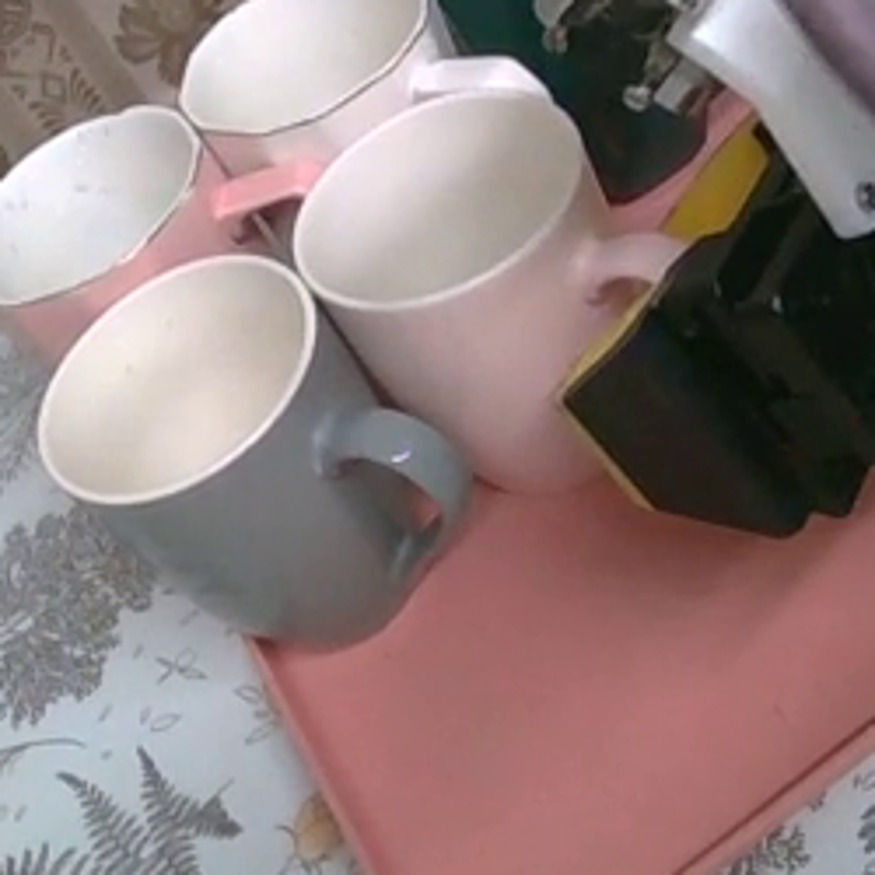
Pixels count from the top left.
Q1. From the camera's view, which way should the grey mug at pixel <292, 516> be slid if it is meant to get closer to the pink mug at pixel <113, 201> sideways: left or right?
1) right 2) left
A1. 2

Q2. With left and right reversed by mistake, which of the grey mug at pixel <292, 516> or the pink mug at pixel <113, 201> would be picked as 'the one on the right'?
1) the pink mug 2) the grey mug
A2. 1

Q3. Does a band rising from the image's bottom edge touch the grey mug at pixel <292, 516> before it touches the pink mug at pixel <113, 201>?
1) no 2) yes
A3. 2

